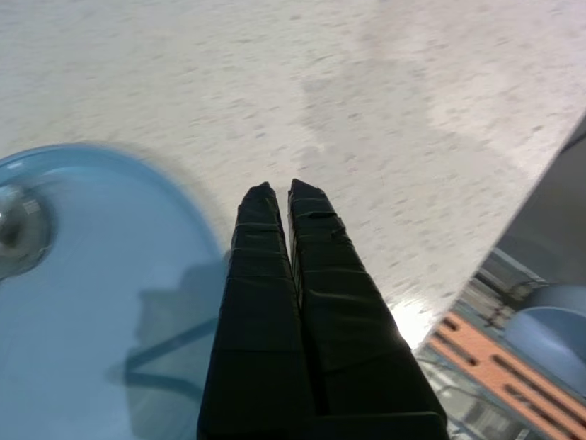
From the lens, the wide light-blue round plate located at (61, 314) is about 25.3 centimeters away.
Along the camera's viewing axis, the spot at (57, 196) is 26.6 centimeters out.
The real-world distance between the spot at (308, 165) and the wide light-blue round plate located at (61, 314) is approximately 16.7 centimeters.
The segment joining the spot at (248, 45) and the spot at (21, 291) has a length of 20.5 centimeters.
In this image, the depth of the spot at (99, 79) is roughly 28.9 centimeters.
In camera coordinates, the spot at (546, 104) has a depth of 27.4 centimeters.
